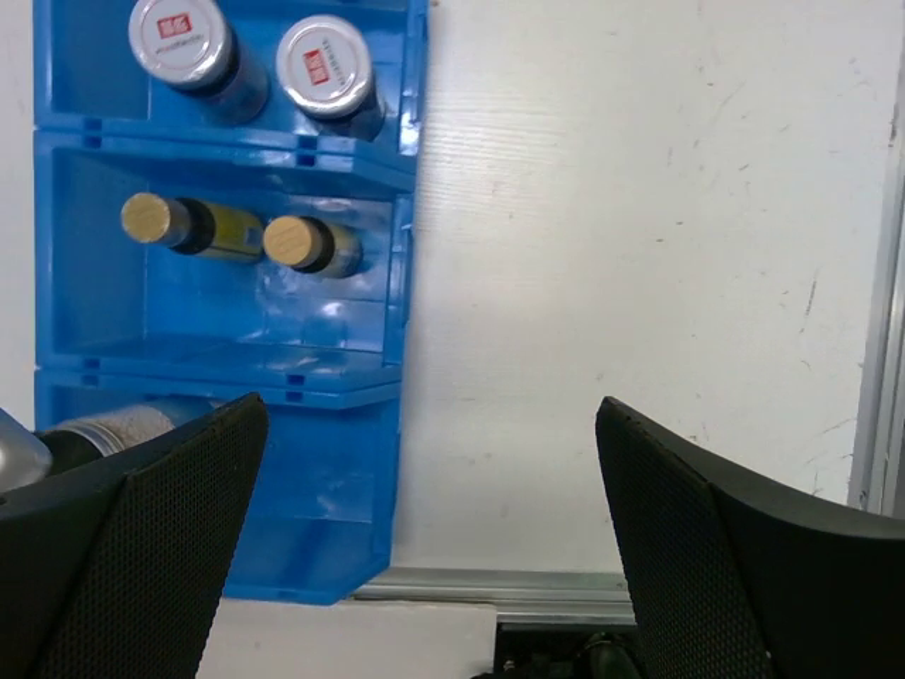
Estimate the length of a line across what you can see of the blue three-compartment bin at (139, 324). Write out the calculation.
Actual size ≈ 24.6 cm
Edge pixels: (37, 302), (409, 302)
Apparent size = 409 - 37 = 372 px
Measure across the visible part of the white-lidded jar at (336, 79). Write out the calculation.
Actual size ≈ 5.7 cm
Edge pixels: (286, 92), (372, 70)
Apparent size = √((372 - 286)² + (92 - 70)²) = 89 px
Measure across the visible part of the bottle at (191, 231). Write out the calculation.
Actual size ≈ 3.2 cm
Edge pixels: (189, 253), (196, 201)
Apparent size = √((196 - 189)² + (253 - 201)²) = 52 px
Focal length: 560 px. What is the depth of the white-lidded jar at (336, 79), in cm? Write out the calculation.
Depth = focal length · actual size / apparent size = 560 · 5.7 / 89 = 35.9 cm
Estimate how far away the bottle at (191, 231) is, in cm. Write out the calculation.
Depth = focal length · actual size / apparent size = 560 · 3.2 / 52 = 34.5 cm
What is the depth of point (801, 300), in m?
0.471
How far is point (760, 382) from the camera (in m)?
0.479
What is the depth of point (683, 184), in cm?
45.9
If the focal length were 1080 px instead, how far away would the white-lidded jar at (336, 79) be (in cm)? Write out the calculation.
Depth = focal length · actual size / apparent size = 1080 · 5.7 / 89 = 69.2 cm
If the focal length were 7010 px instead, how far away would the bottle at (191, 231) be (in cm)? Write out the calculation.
Depth = focal length · actual size / apparent size = 7010 · 3.2 / 52 = 431.4 cm
